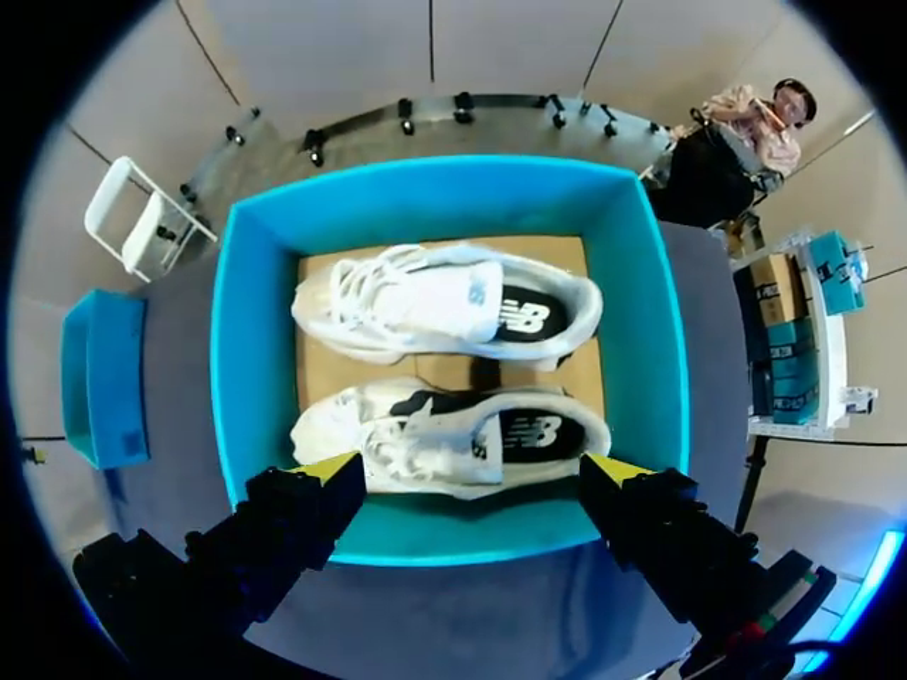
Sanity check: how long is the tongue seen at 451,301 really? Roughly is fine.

Approximately 9 cm.

